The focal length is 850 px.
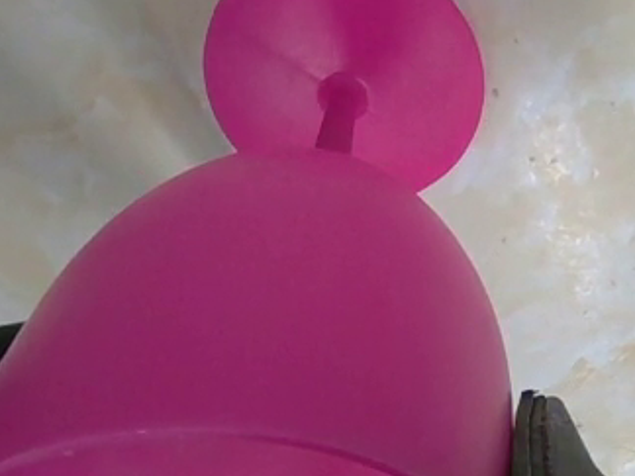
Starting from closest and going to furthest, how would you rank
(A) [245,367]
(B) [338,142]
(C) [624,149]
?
(A) [245,367] < (B) [338,142] < (C) [624,149]

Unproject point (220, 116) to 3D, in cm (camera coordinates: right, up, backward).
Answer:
(-2.4, 3.2, -24.3)

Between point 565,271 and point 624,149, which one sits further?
point 565,271

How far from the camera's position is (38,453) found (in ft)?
0.30

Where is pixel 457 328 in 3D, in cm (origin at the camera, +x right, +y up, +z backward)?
(1.9, -1.2, -11.2)

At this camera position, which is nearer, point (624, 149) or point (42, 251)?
point (624, 149)

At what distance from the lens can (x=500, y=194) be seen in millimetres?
253

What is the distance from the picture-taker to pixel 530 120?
0.24 m

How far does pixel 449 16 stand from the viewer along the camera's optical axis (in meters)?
0.22

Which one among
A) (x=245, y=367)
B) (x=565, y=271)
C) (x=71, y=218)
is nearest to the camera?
(x=245, y=367)

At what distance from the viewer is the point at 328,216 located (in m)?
0.12

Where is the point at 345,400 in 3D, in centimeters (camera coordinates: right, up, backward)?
(0.3, -1.7, -9.1)

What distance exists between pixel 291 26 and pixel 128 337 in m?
0.15

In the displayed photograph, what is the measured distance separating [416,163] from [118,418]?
163 mm

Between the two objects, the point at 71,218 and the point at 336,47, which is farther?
the point at 71,218

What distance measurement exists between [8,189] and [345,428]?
21.5 centimetres

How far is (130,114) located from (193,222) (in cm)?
15.3

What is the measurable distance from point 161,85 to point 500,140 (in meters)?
0.10

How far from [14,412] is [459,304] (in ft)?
0.18

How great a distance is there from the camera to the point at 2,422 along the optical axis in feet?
0.32

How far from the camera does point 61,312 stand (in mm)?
111

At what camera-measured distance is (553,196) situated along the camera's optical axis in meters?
0.25

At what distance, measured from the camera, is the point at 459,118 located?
0.761ft
